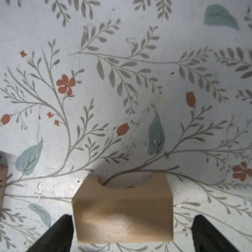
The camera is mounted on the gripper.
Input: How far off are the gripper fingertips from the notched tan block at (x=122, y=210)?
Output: 0.009 m
